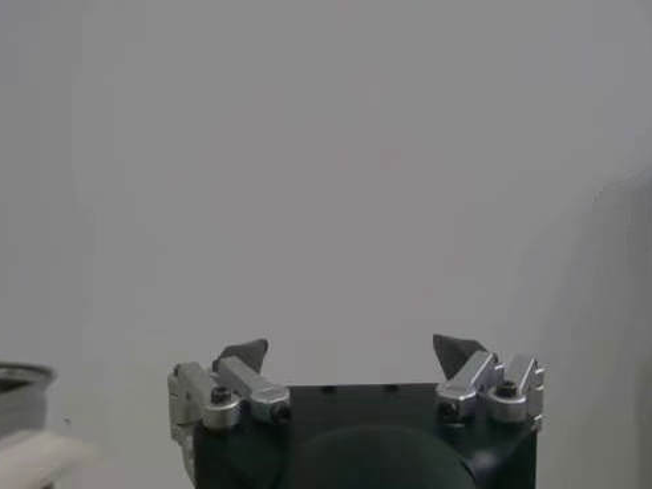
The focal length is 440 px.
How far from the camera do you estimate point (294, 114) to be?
57.7cm

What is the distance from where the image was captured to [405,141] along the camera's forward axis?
0.577 meters

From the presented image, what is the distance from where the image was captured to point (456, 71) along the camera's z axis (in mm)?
594

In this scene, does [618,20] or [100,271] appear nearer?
[100,271]

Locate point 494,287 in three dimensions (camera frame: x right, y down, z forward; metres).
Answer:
(0.215, 0.055, 0.549)

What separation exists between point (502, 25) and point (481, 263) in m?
0.338

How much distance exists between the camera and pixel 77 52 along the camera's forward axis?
58.0cm

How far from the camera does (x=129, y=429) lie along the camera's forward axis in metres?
0.519

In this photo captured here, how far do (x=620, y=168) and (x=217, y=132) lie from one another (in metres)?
0.544

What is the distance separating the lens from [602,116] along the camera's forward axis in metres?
0.592

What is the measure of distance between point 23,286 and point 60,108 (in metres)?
0.229

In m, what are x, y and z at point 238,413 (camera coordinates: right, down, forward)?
(-0.029, 0.057, 0.146)

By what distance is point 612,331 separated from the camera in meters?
0.542

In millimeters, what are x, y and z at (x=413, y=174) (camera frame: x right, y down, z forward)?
(115, -91, 571)

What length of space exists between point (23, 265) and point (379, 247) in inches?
17.36

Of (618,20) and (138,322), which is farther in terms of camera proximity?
(618,20)

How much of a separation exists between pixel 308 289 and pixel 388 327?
0.360ft

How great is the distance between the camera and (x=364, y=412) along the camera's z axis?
0.151m

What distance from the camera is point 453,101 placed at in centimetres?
58.7

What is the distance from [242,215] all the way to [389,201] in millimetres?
189

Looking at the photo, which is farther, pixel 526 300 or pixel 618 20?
pixel 618 20
